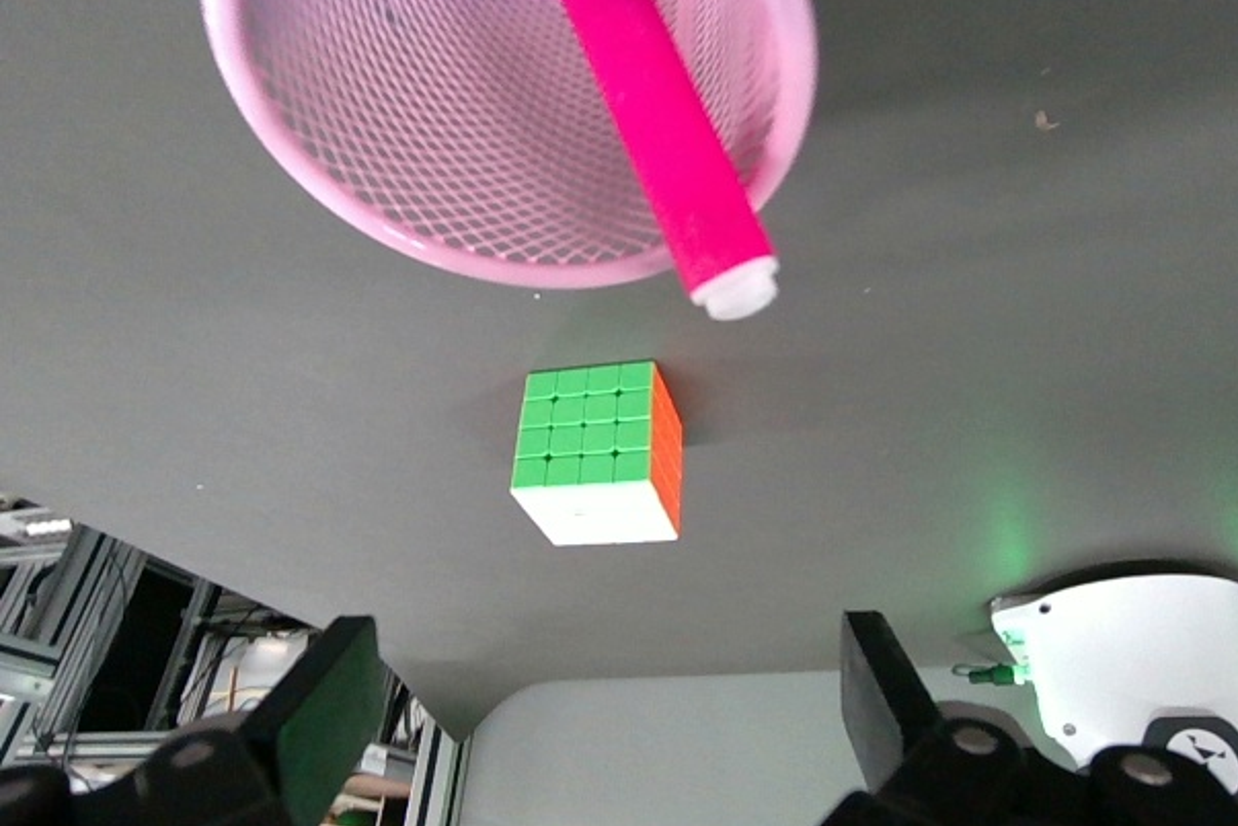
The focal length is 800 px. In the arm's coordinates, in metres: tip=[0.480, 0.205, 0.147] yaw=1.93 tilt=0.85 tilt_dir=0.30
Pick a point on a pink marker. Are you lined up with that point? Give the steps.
Pink marker: at (637, 89)
Spot straight below the gripper: (657, 163)
Offset right in the image ~ 0.005 m, ignoring height (the point only appears left of the landing spot because of the viewpoint)
Offset up in the image ~ 0.094 m
Image right, in the arm's axes = (cos(yaw), sin(yaw)) = (cos(1.93), sin(1.93)) = (-0.352, 0.936)
Image up, in the arm's axes = (-sin(yaw), cos(yaw)) = (-0.936, -0.352)
Move = offset right * image right + offset up * image up = 0.005 * (-0.352, 0.936) + 0.094 * (-0.936, -0.352) = (-0.090, -0.028) m
New position = tip + move = (0.480, 0.205) + (-0.090, -0.028) = (0.390, 0.177) m
Length of the move = sqrt((-0.090)**2 + (-0.028)**2) = 0.094 m
Lined up (within 0.02 m)? 0.094 >= 0.02, so no
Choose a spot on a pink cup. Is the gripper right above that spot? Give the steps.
Pink cup: at (391, 89)
Spot straight below the gripper: (657, 163)
Offset right in the image ~ -0.048 m
Offset up in the image ~ 0.075 m
Image right, in the arm's axes = (cos(yaw), sin(yaw)) = (cos(1.93), sin(1.93)) = (-0.352, 0.936)
Image up, in the arm's axes = (-sin(yaw), cos(yaw)) = (-0.936, -0.352)
Move = offset right * image right + offset up * image up = -0.048 * (-0.352, 0.936) + 0.075 * (-0.936, -0.352) = (-0.053, -0.071) m
New position = tip + move = (0.480, 0.205) + (-0.053, -0.071) = (0.427, 0.134) m
Length of the move = sqrt((-0.053)**2 + (-0.071)**2) = 0.089 m
Lined up (within 0.02 m)? 0.089 >= 0.02, so no
